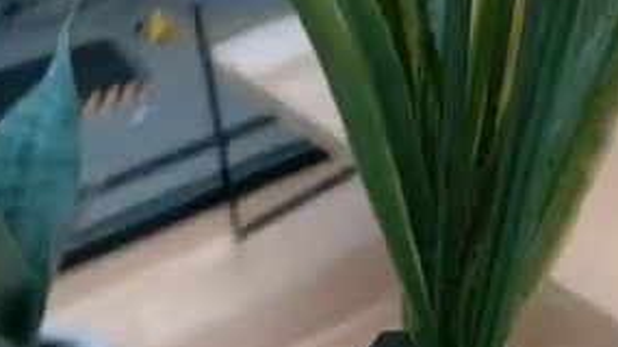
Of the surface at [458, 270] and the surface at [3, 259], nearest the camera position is the surface at [458, 270].
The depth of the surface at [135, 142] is two hundred seventeen centimetres.
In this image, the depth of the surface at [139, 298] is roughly forty-seven centimetres.
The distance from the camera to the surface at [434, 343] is nine centimetres.
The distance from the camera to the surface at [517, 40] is eight centimetres.
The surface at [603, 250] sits twenty-seven centimetres from the camera.
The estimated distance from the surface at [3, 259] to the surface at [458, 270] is twenty-one centimetres.
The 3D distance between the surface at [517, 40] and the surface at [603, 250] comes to twenty-one centimetres.
